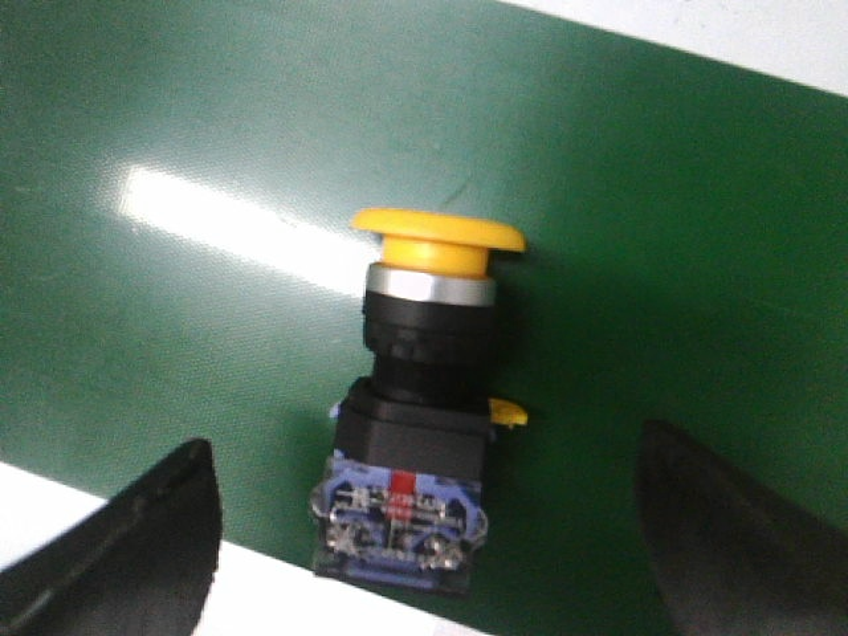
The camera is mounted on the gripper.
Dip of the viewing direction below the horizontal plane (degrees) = 86°
